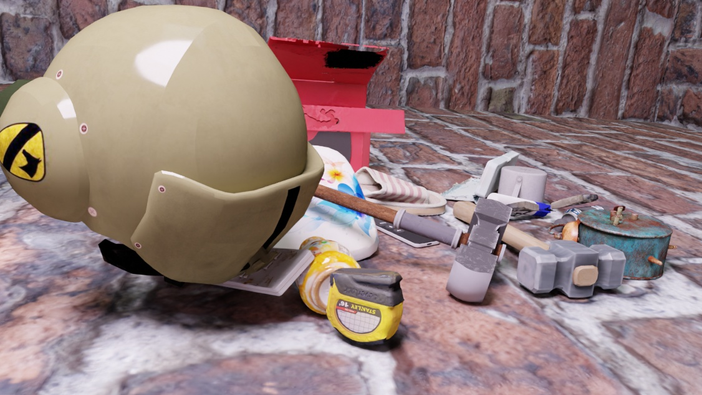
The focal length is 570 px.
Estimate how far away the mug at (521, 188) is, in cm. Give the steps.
Endpoints: (498, 190), (544, 190)
Real span ≈ 8.1 cm
Span in the image = 544 − 498 = 46 px
Depth = focal length × real span / span in the image = 570 × 8.1 / 46 = 100.4 cm
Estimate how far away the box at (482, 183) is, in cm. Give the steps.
Endpoints: (451, 200), (519, 153)
Real span ≈ 15.6 cm
Span in the image = √((519 − 451)² + (200 − 153)²) = 83 px
Depth = focal length × real span / span in the image = 570 × 15.6 / 83 = 107.1 cm
